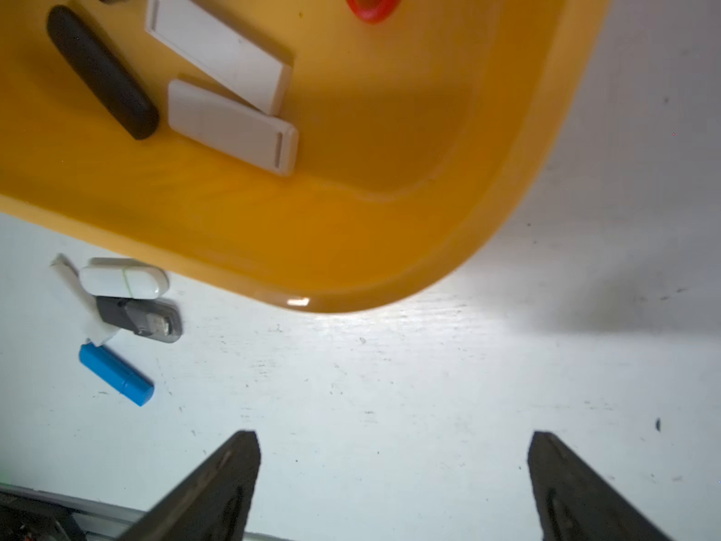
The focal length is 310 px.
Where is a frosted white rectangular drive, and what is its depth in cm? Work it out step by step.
Position in the image: (184, 27)
Endpoints: (203, 70), (231, 28)
Size in pixels = sqrt((231 - 203)^2 + (70 - 28)^2) = 50 px
Real size: about 1.8 cm
Distance from the camera = focal length * real size / size in pixels = 310 * 1.8 / 50 = 11.2 cm
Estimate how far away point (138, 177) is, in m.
0.119
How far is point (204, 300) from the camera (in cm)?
16.6
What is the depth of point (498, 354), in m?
0.134
